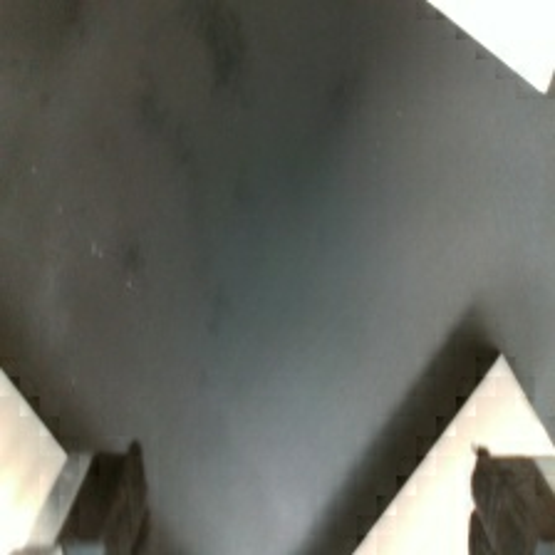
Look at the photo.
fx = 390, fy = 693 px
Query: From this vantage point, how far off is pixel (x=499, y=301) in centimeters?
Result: The depth is 15.2 cm.
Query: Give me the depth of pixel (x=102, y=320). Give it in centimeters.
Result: The camera is 16.4 cm from pixel (x=102, y=320).
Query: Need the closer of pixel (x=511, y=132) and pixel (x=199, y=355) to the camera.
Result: Going with pixel (x=511, y=132).
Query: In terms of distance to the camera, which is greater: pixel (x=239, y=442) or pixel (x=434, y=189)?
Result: Pixel (x=239, y=442) is further away.
